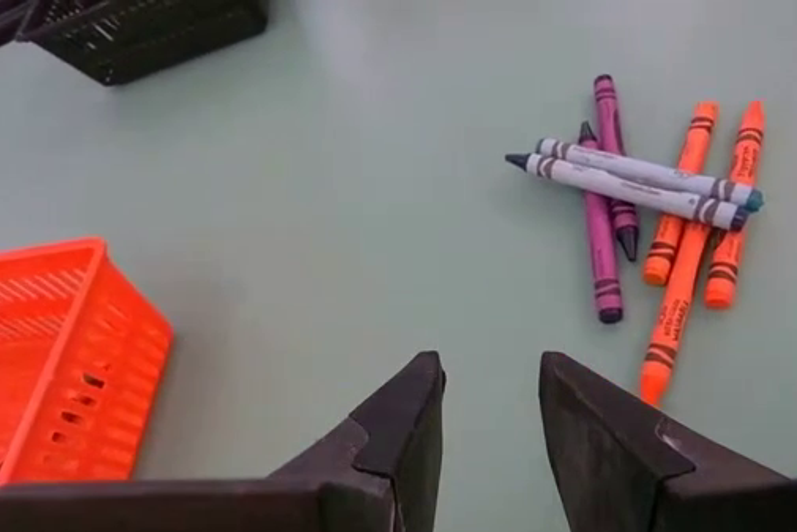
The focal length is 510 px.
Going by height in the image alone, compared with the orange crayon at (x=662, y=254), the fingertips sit lower.
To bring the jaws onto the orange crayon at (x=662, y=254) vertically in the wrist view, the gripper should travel 0.7 cm up.
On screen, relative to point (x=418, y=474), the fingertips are higher.
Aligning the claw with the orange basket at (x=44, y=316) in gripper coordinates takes 19.5 cm left and 3.5 cm down.
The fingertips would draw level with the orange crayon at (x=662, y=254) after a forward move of 7.4 cm.
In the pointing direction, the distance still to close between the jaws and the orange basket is 11.9 cm.
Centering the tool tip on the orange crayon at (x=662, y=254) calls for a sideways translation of 6.5 cm right.
